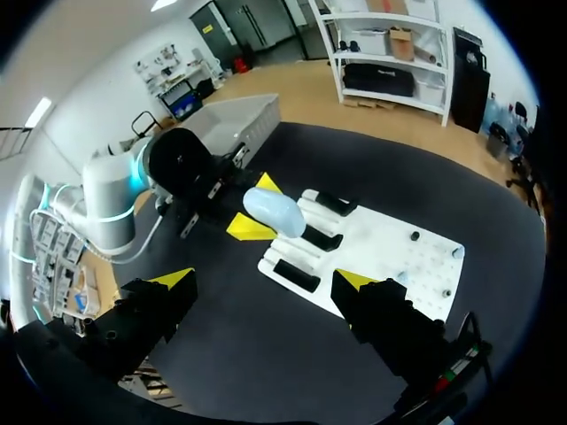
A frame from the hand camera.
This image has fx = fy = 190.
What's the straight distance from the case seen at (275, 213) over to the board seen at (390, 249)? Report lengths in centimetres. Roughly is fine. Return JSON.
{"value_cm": 19}
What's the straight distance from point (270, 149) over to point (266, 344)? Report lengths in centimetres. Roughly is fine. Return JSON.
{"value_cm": 39}
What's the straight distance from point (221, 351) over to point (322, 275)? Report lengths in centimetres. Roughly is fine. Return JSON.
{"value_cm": 20}
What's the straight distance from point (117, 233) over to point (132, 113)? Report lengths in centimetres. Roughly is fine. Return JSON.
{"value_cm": 374}
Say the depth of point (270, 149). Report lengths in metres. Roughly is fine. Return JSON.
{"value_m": 0.43}
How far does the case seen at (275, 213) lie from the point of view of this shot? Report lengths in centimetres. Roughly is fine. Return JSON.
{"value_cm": 14}
